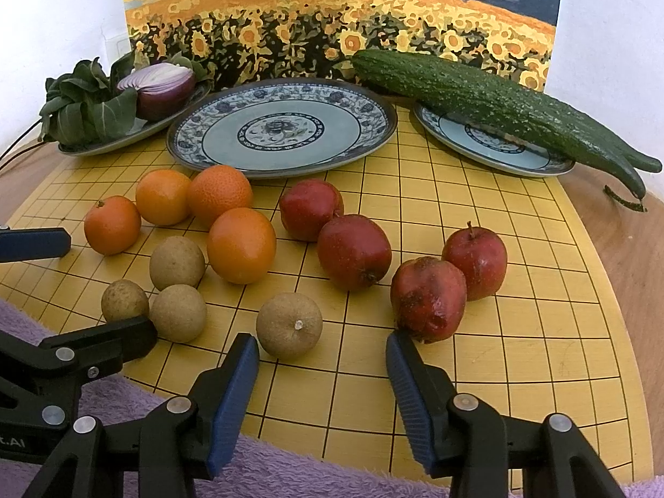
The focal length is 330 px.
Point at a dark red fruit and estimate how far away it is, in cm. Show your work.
Pixel: (354, 250)
Opposite edges: (335, 217), (372, 284)
Apparent span = sqrt((372 - 335)^2 + (284 - 217)^2) = 77 px
Physical span ≈ 3.2 cm
Depth = focal length * physical span / apparent span = 330 * 3.2 / 77 = 13.7 cm
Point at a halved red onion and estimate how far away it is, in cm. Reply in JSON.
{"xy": [165, 86], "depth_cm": 24.0}
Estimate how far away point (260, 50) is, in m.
0.304
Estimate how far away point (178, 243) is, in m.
0.138
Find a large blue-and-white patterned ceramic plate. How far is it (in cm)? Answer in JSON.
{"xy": [275, 128], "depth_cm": 24.7}
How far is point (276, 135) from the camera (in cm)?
23.9
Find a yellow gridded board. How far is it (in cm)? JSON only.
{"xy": [536, 349], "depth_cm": 12.2}
